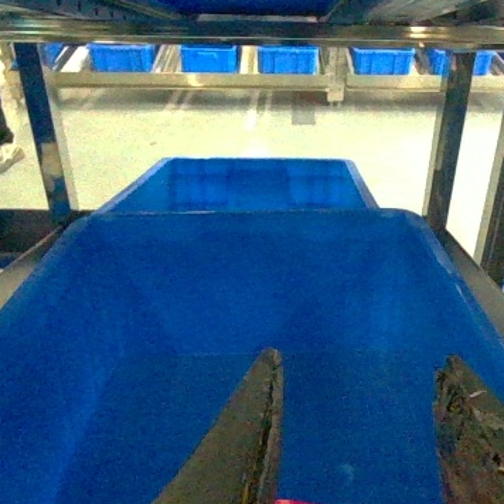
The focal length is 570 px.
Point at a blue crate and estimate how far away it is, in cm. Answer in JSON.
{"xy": [174, 186], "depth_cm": 97.3}
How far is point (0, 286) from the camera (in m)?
0.669
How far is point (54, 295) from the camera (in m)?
0.440
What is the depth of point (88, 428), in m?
0.493
